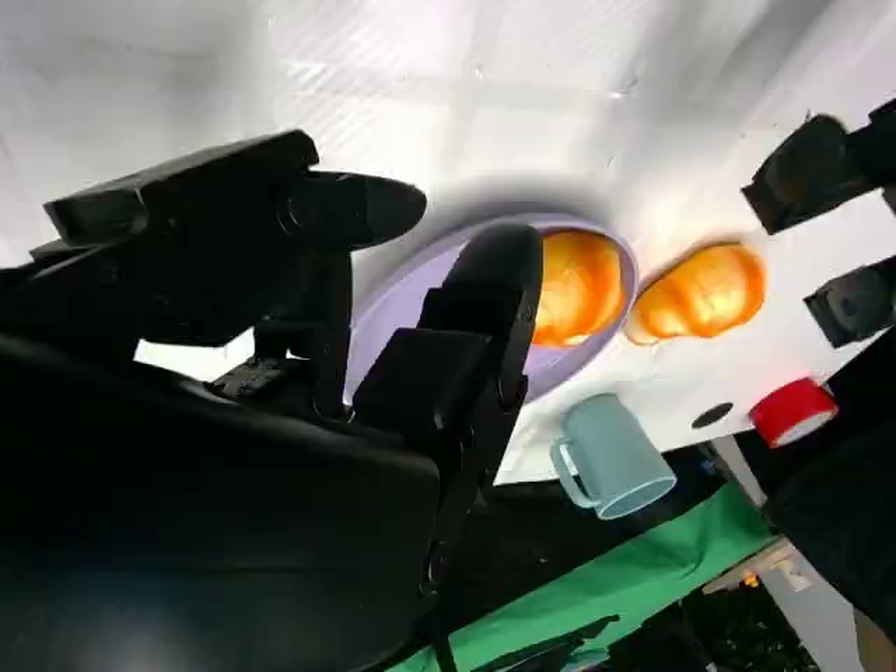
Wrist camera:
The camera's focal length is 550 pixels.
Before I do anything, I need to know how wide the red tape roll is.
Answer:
Around 97 millimeters, I'd say.
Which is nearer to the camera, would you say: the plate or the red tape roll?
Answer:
Closer: the plate
